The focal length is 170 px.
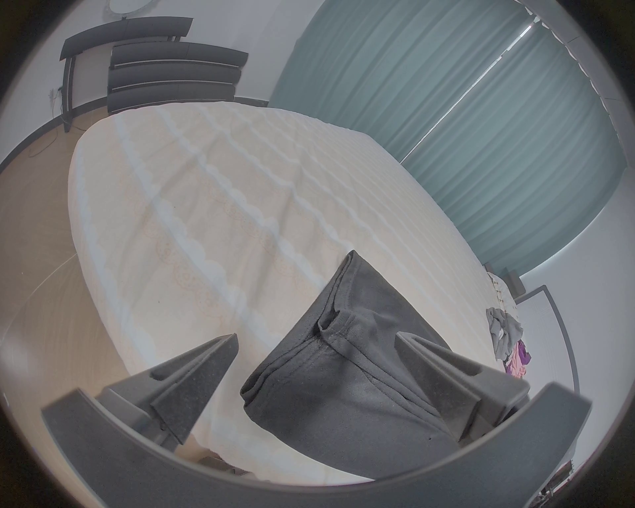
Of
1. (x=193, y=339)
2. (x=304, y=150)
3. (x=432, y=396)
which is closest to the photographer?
(x=432, y=396)

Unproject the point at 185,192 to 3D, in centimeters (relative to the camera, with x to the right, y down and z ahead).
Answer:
(-14.0, -6.6, 14.9)

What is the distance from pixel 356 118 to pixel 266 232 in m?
1.754

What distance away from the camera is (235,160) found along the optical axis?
0.216 meters

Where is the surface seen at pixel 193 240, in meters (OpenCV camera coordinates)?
(-0.110, -0.012, 0.133)

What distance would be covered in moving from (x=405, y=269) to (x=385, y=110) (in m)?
1.607

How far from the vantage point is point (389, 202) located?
1.444 feet

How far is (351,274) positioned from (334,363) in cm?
10.5

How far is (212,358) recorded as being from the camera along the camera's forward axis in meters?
0.066

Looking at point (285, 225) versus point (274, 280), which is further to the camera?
point (285, 225)

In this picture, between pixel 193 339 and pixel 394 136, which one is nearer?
pixel 193 339

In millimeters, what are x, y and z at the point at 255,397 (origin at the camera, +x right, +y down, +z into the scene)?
(-43, 99, 94)

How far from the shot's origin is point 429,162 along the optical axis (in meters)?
1.192

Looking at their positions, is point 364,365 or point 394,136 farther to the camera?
point 394,136

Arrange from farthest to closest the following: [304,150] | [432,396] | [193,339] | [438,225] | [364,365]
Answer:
[438,225] → [304,150] → [364,365] → [193,339] → [432,396]

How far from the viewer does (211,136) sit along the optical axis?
0.700 ft

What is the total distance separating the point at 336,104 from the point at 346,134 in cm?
109.8

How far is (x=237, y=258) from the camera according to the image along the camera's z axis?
0.147 m

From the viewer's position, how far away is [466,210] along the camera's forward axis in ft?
3.939

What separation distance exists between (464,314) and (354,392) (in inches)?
17.24

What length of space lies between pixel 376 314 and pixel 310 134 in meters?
0.498

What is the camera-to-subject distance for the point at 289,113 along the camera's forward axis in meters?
0.462

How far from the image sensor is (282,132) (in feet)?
1.155
